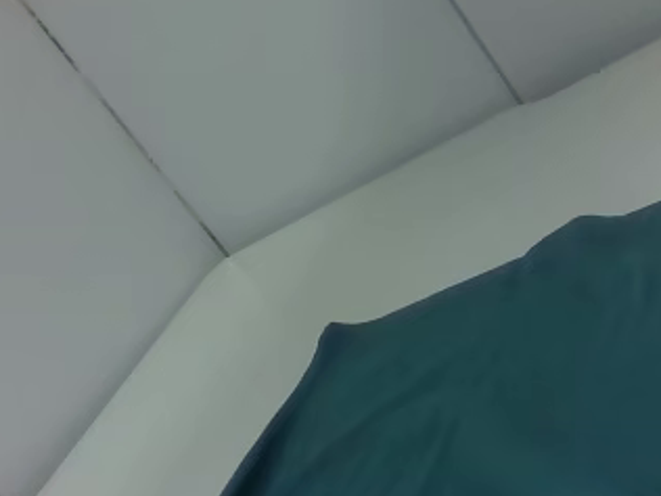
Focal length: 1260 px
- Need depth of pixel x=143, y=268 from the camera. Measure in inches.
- Pixel x=143, y=268 sits about 49.7 inches away.
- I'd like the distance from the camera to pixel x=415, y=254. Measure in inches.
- About 37.5 inches from the camera.
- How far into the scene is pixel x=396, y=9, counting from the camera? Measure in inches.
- The depth is 42.9 inches.
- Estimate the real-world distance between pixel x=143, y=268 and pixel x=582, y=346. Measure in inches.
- approx 26.8 inches
